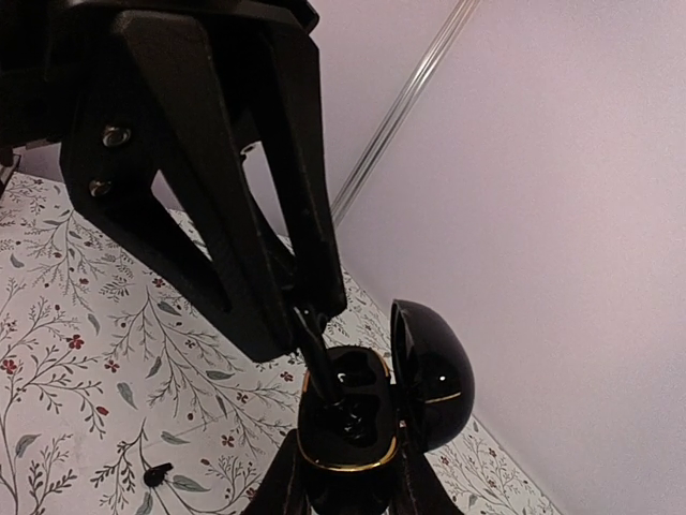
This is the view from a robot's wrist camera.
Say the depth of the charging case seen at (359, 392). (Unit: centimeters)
Somewhere near 8.4 cm.
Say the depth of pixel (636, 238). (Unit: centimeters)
Somewhere near 45.9 cm.
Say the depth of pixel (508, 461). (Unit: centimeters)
Somewhere near 49.0 cm.
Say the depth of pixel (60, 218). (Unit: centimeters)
Somewhere near 40.9 cm.
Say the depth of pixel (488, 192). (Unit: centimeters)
Somewhere near 66.3 cm.
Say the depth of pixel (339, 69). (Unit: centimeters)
Somewhere near 71.1 cm.
